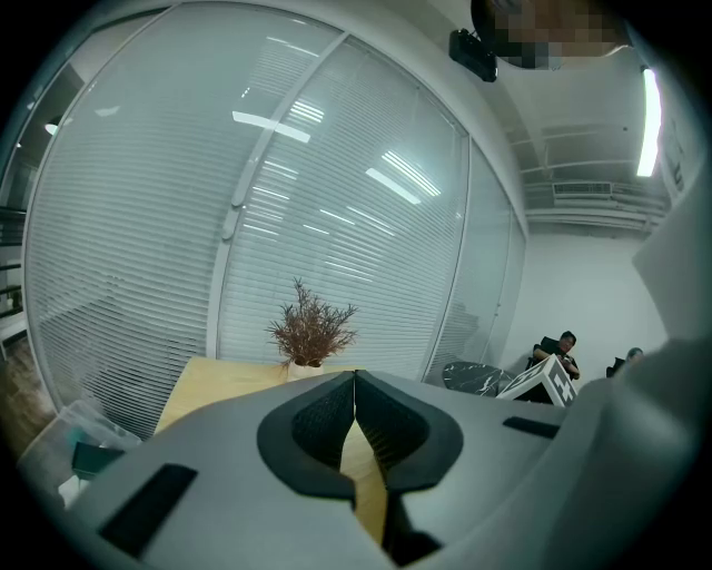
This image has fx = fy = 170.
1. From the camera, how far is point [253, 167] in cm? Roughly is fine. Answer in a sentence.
The range from the camera to point [253, 167] is 40 centimetres.
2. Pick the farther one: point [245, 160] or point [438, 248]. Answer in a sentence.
Between point [245, 160] and point [438, 248], the more distant from the lens is point [438, 248].
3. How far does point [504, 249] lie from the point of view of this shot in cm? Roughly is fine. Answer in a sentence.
The distance from the camera to point [504, 249] comes out to 144 centimetres.
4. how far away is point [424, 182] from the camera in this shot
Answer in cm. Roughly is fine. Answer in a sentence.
Along the camera's viewing axis, point [424, 182] is 76 centimetres out.
